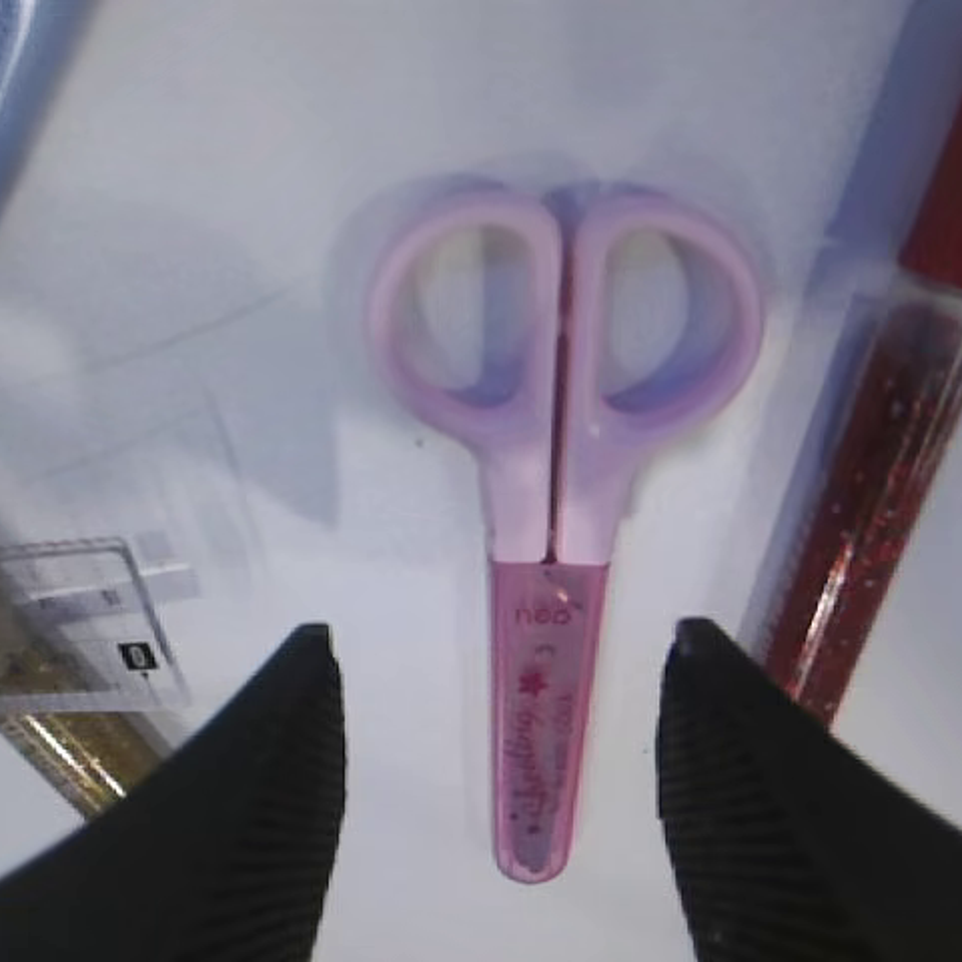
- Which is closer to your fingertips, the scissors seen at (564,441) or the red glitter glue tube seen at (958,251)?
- the scissors
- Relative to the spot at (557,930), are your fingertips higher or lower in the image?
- higher
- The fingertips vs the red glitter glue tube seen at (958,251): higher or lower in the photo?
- lower
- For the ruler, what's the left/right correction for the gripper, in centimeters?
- 7.3 cm left
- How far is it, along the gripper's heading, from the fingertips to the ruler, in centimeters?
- about 3.1 cm
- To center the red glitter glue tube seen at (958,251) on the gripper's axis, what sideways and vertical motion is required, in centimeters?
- 5.7 cm right, then 4.5 cm up
